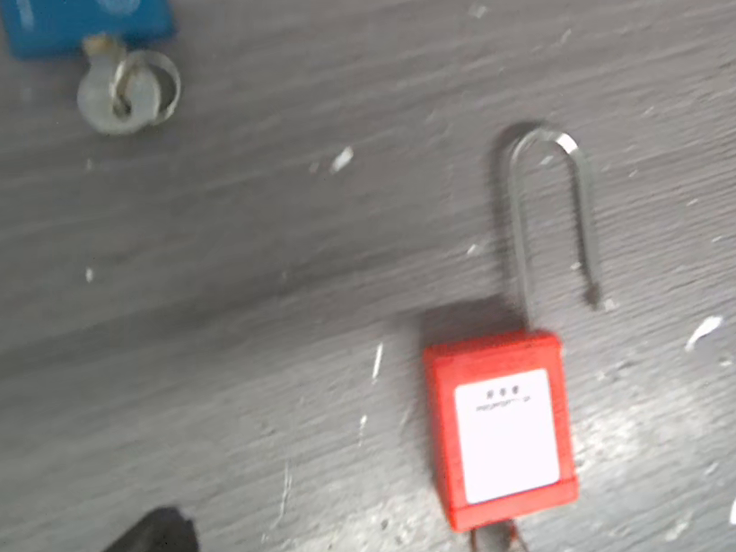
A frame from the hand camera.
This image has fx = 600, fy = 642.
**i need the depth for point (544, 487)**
6.8 inches

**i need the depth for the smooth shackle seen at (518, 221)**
7.3 inches

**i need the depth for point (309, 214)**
7.2 inches

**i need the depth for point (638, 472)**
7.8 inches

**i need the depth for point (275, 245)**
7.2 inches

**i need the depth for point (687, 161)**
7.5 inches

